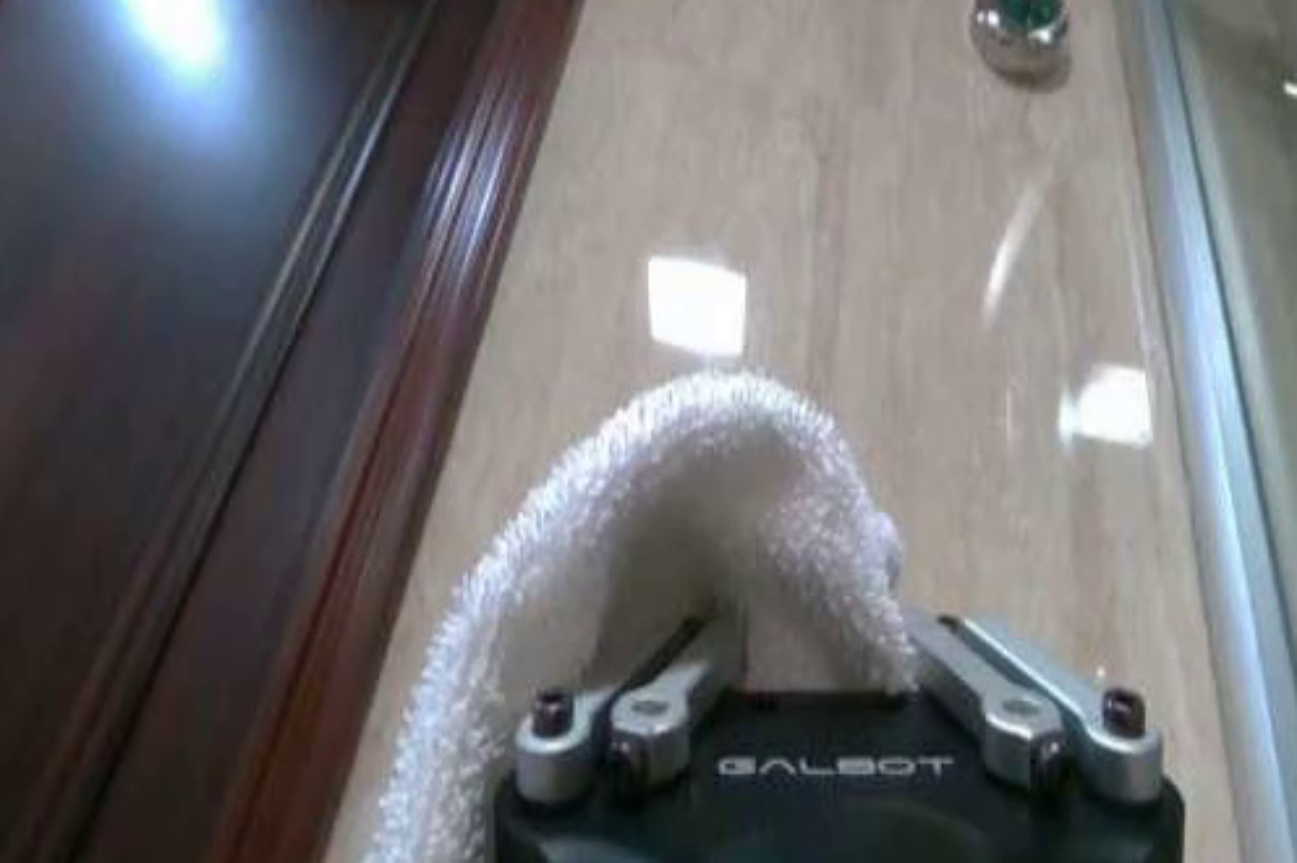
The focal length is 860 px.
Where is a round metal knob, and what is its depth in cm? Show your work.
Pixel: (1021, 24)
Edges: (968, 28), (1068, 28)
Span in pixels = 1068 − 968 = 100 px
True span ≈ 9.4 cm
Distance from the camera = focal length × true span ÷ span in pixels = 860 × 9.4 ÷ 100 = 80.8 cm
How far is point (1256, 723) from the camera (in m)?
0.485
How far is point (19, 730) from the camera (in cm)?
53.9
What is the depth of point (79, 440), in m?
0.639
